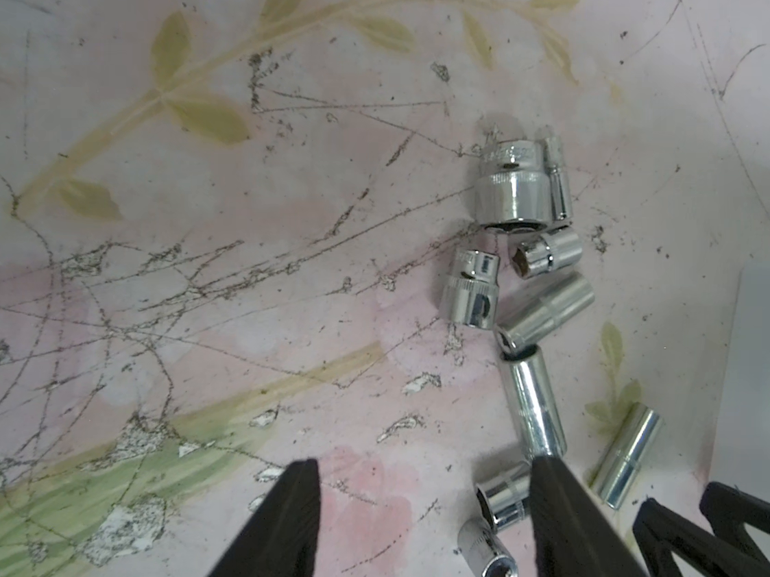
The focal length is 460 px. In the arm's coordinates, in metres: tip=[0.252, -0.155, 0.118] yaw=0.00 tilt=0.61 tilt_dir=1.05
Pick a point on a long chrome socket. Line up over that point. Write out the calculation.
Long chrome socket: at (568, 296)
Going straight down, the gripper lands at: (342, 368)
Offset right in the picture ≈ 0.099 m
Offset up in the picture ≈ 0.026 m
Picture right, in the arm's axes = (cos(yaw), sin(yaw)) = (cos(0.00), sin(0.00)) = (1.000, 0.000)
Picture up, in the arm's axes = (-sin(yaw), cos(yaw)) = (0.000, 1.000)
Move = offset right * picture right + offset up * picture up = 0.099 * (1.000, 0.000) + 0.026 * (0.000, 1.000) = (0.099, 0.026) m
New position = tip + move = (0.252, -0.155) + (0.099, 0.026) = (0.351, -0.129) m
Length of the move = sqrt(0.099^2 + 0.026^2) = 0.102 m
Lined up before the move (within 0.02 m)? 0.102 >= 0.02, so no
